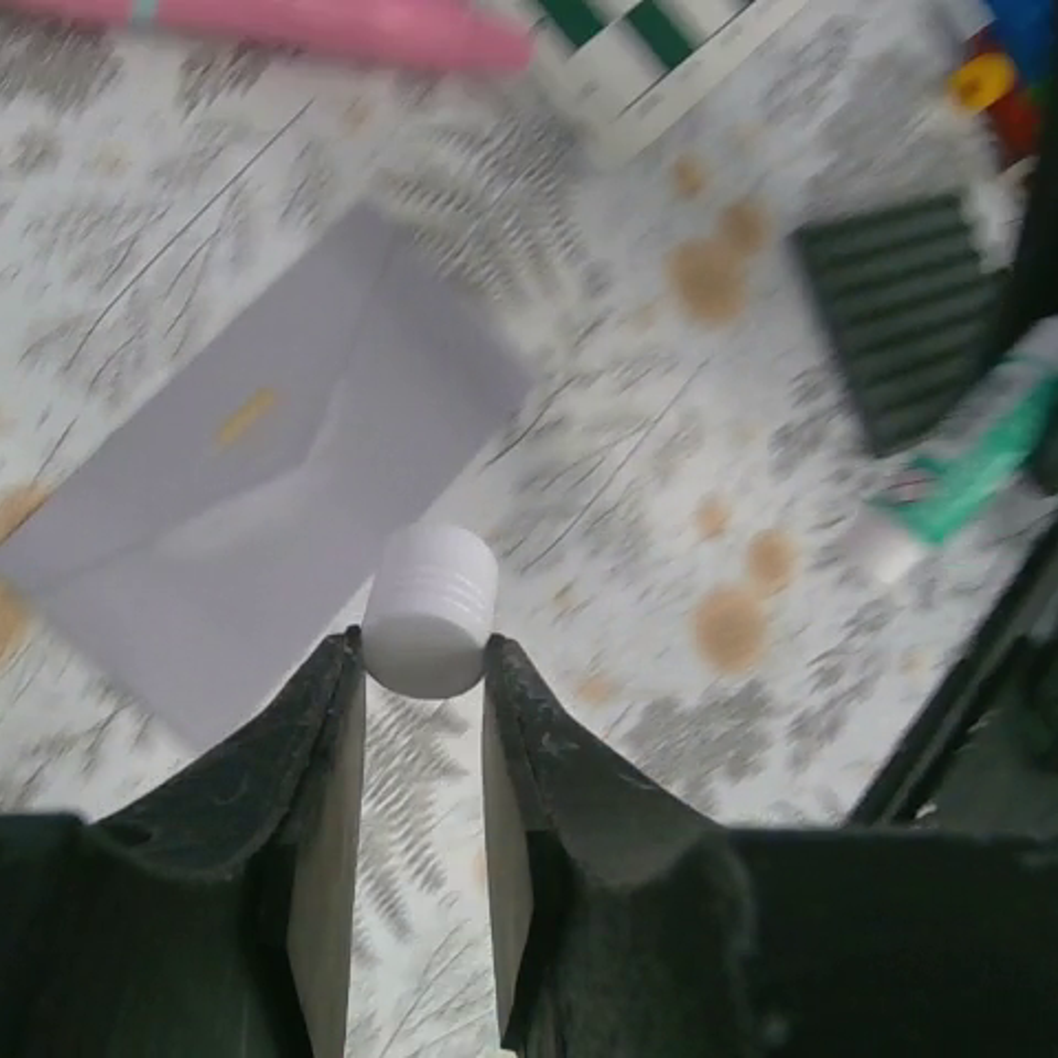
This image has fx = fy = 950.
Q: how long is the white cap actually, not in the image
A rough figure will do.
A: approx. 3 centimeters
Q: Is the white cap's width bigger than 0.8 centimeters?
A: yes
